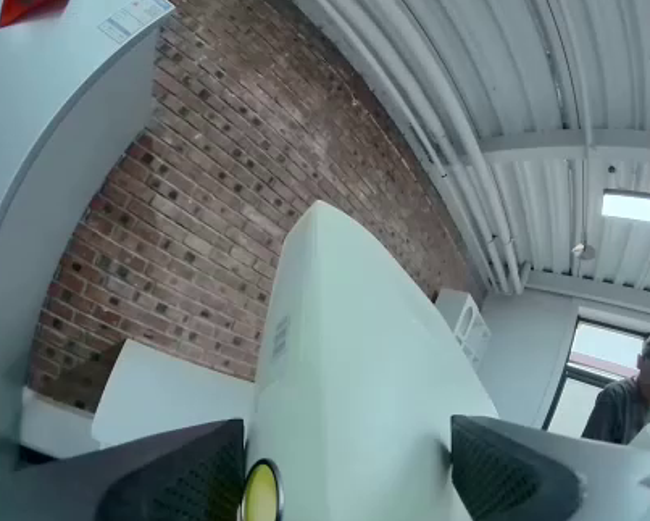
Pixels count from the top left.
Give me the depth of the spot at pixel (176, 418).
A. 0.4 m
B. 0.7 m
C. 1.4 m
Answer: B
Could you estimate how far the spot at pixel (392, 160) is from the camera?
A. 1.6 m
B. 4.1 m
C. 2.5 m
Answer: A
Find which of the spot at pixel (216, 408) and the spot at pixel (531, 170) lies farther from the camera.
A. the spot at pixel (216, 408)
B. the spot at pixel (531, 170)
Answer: B
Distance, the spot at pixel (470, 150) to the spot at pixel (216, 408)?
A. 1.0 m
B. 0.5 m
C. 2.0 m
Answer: C
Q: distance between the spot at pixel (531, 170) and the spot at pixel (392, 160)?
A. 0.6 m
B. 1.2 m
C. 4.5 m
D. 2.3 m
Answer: B
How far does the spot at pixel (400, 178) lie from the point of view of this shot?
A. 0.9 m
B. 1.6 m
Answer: B
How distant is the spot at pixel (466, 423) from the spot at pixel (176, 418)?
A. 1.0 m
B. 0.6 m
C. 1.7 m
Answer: A
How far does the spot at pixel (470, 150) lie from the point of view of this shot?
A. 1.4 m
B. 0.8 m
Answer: A
